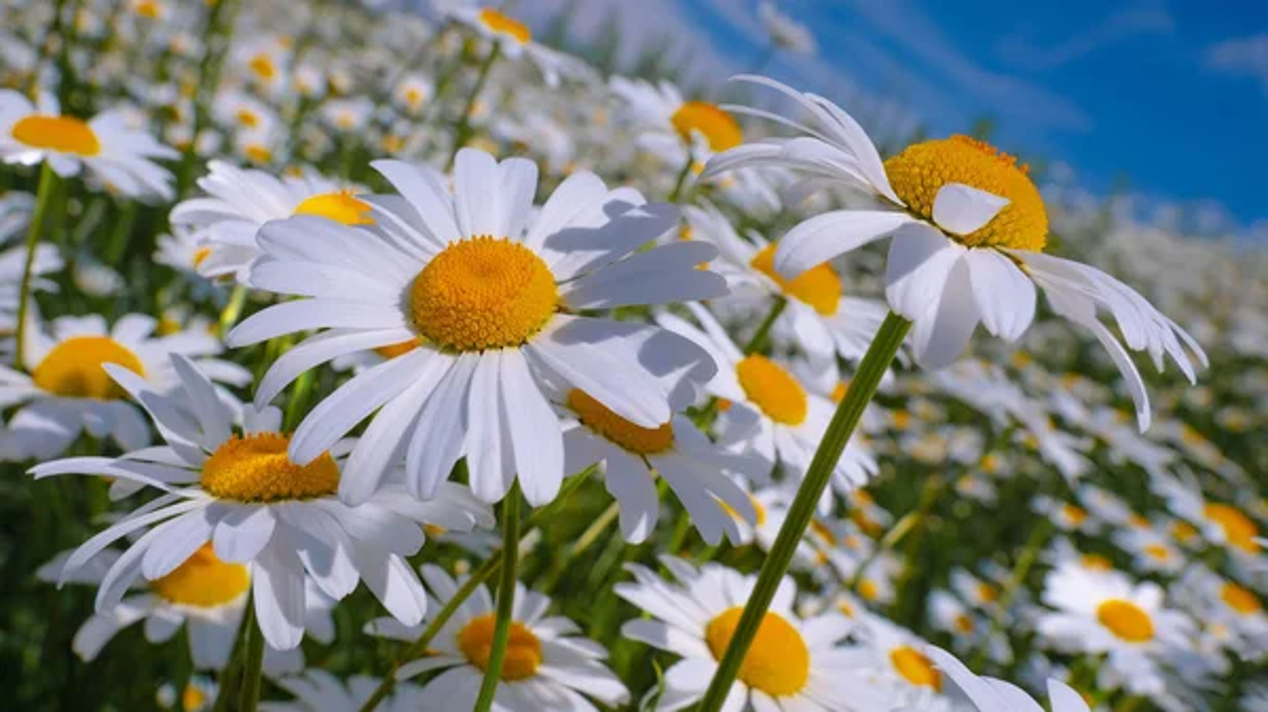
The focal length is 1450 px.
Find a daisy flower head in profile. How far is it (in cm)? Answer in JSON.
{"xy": [954, 241], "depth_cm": 14.9}
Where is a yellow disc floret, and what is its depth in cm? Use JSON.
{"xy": [975, 174], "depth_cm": 15.8}
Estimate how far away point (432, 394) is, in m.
0.146
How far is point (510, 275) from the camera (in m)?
0.154
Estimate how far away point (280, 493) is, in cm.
15.6
